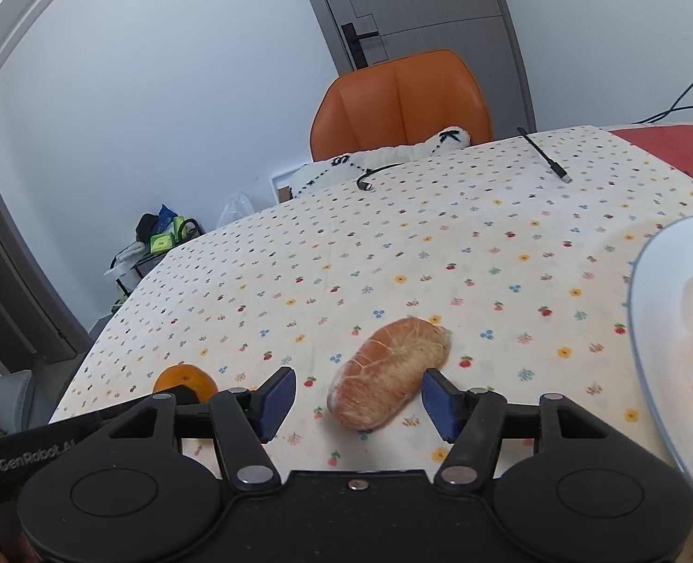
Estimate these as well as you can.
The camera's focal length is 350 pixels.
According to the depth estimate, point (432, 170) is 0.410 m from the camera.
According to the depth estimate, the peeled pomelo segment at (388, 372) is 0.161 m from the camera.
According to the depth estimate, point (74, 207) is 1.736 m from the camera.
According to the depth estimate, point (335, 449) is 0.153 m from the camera.
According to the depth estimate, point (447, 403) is 0.098 m from the camera.
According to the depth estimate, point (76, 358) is 2.134 m from the camera.
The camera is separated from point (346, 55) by 1.341 m.
